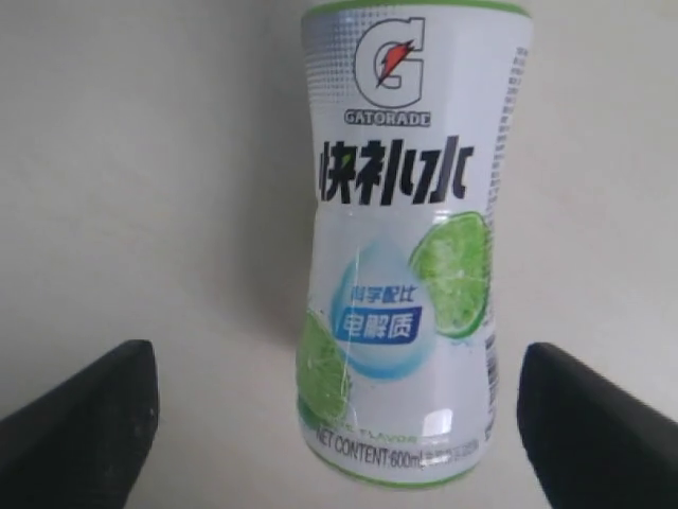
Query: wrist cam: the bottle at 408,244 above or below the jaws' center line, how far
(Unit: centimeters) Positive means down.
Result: -1.8
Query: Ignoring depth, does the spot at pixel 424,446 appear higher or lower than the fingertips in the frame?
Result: lower
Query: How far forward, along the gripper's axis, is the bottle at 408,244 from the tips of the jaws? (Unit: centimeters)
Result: 3.5
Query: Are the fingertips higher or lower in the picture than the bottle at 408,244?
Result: lower
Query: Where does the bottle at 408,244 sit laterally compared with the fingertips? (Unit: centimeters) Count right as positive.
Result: +2.1
